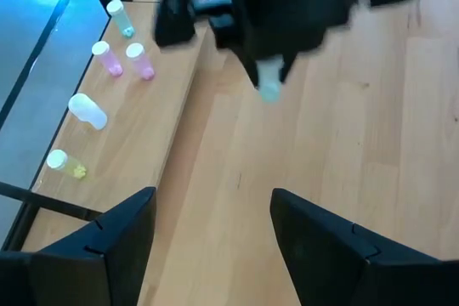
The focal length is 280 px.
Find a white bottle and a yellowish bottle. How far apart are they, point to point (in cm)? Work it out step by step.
White bottle: pixel (83, 107), depth ≈ 39.4 cm
Yellowish bottle: pixel (61, 162), depth ≈ 36.5 cm
Offset in the image plane ≈ 8.1 cm
Depth offset = 39.4 - 36.5 = 2.9 cm
Distance = √(offset in the image plane² + depth offset²) = √(8.1² + 2.9²) = 8.6 cm
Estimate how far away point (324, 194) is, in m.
0.383
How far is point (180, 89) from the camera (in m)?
0.438
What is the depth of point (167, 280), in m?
0.386
